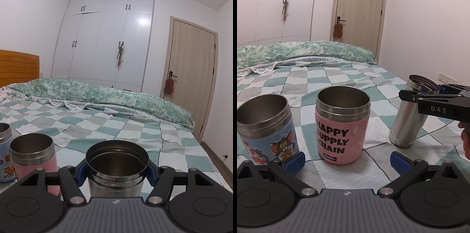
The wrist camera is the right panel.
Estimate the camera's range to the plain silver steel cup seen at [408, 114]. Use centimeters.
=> 24.0
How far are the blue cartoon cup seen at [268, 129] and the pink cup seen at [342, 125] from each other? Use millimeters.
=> 89
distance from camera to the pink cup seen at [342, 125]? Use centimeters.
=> 16.7
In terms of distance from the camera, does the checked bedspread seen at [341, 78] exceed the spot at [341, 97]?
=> Yes
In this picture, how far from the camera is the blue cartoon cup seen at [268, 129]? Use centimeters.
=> 12.2
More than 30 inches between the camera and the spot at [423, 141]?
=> No
